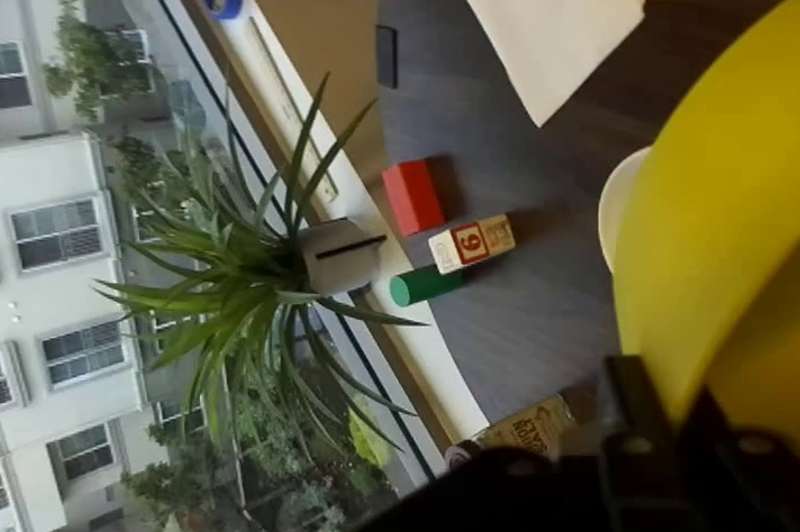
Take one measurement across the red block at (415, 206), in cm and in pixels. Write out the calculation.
Actual size ≈ 6.1 cm
Opposite edges: (402, 162), (423, 231)
Size in pixels = √((423 - 402)² + (231 - 162)²) = 72 px
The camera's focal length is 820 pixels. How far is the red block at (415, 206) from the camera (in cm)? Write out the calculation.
Depth = focal length × actual size / size in pixels = 820 × 6.1 / 72 = 69.5 cm
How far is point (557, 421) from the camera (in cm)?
66.8
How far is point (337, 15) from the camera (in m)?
1.242
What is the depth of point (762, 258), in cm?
11.8
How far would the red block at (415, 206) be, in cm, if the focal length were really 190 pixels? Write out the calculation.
Depth = focal length × actual size / size in pixels = 190 × 6.1 / 72 = 16.1 cm
